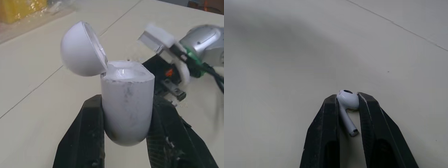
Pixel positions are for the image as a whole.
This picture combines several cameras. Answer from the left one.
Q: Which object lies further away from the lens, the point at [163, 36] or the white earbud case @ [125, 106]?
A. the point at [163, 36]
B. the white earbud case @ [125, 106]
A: A. the point at [163, 36]
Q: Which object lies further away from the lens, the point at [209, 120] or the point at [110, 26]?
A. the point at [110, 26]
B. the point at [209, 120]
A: A. the point at [110, 26]
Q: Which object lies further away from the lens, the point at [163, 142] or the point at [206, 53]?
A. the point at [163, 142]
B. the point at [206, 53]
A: B. the point at [206, 53]
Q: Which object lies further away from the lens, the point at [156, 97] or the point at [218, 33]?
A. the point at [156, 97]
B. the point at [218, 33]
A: B. the point at [218, 33]
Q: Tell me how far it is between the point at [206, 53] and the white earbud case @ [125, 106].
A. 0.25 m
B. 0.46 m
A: A. 0.25 m
